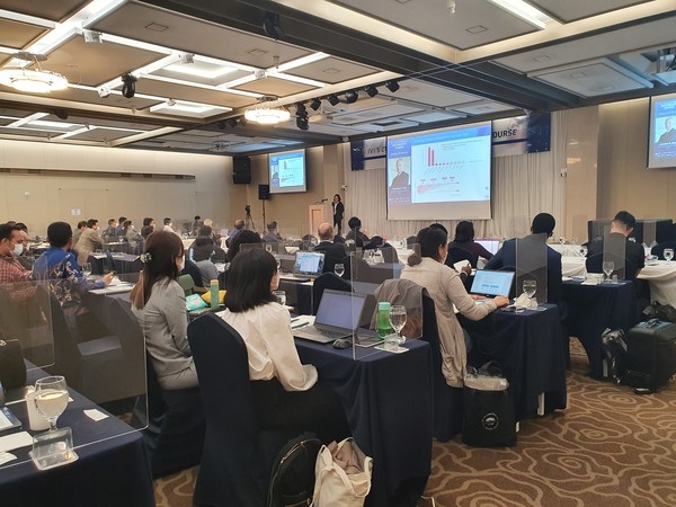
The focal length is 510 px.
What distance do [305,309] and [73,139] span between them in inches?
406

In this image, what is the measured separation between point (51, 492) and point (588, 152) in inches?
369

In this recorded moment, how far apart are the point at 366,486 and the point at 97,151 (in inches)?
542

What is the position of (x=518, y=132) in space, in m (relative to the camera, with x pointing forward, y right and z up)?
(9.83, 3.50, 2.34)

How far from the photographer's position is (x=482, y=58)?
20.7 ft

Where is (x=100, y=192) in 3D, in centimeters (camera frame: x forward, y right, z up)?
(1355, -632, 164)

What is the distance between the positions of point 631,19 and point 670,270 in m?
2.58

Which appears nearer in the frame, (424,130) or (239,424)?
(239,424)

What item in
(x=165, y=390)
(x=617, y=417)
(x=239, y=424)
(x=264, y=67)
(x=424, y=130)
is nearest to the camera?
(x=239, y=424)

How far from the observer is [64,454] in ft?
4.76

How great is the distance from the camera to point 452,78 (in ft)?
23.5

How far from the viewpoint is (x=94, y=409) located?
1.80 meters

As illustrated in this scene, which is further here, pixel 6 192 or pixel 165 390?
pixel 6 192

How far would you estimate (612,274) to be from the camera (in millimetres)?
4711

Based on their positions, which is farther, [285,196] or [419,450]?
[285,196]

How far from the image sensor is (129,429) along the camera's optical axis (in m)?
1.61

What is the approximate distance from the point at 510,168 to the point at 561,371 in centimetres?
724

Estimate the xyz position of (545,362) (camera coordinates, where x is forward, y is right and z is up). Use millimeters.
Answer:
(3398, 1390, -727)

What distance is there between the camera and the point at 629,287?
4.54m

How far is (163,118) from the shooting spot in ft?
32.9

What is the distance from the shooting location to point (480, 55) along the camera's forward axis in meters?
6.32

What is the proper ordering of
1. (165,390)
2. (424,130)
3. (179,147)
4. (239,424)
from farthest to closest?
1. (179,147)
2. (424,130)
3. (165,390)
4. (239,424)

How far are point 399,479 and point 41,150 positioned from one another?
44.4 feet
